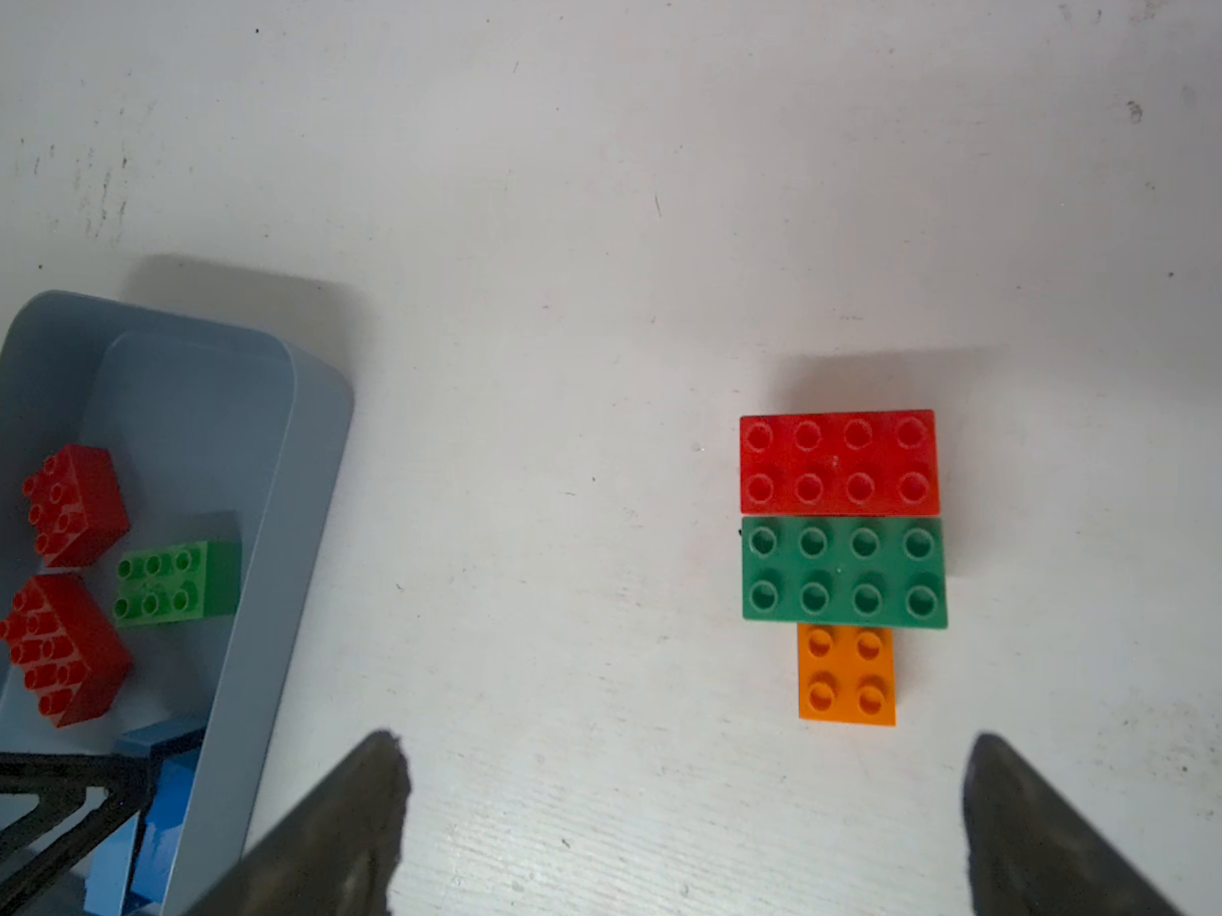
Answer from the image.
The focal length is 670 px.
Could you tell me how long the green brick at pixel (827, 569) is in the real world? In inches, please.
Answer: Probably 2.4 in.
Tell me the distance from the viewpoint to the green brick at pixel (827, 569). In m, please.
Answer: Maybe 0.217 m.
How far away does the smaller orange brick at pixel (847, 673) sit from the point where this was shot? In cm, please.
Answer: The depth is 22.8 cm.
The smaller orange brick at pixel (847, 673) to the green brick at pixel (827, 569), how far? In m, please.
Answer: Somewhere around 0.039 m.
